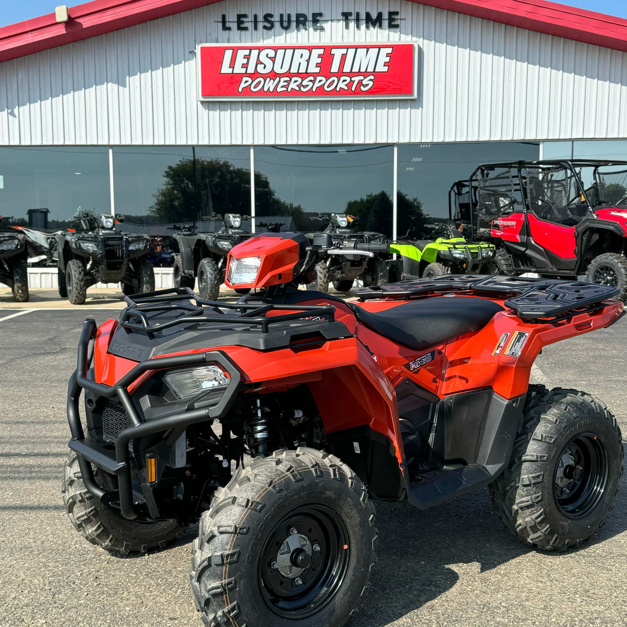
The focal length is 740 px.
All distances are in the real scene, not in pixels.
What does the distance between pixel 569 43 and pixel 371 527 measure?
15813 mm

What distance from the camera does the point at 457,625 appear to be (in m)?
2.77

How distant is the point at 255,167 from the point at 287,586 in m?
14.7

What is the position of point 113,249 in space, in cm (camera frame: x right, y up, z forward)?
(-341, 110, 1269)

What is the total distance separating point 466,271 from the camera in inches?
527

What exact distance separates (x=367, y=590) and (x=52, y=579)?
4.47 ft

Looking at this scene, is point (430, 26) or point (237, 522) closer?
point (237, 522)

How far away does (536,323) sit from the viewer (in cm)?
342

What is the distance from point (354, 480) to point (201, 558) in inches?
23.7

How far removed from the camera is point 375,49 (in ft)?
52.9

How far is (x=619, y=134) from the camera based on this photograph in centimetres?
1626

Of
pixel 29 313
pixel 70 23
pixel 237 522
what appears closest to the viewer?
pixel 237 522

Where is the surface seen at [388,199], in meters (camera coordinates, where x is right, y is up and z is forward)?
(1.69, 2.59, 16.82)

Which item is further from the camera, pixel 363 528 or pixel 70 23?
pixel 70 23

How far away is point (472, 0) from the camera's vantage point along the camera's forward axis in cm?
1556

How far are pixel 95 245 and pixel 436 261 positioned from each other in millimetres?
6080

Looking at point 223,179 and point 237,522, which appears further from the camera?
point 223,179

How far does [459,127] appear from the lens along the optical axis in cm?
1634

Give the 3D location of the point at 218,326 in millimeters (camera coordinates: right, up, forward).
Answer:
(-346, -49, 2715)

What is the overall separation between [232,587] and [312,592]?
393mm

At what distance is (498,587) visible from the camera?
3068mm

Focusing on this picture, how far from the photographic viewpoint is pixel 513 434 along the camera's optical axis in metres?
3.33

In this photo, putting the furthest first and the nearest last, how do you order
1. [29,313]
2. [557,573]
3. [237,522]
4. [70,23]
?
[70,23]
[29,313]
[557,573]
[237,522]
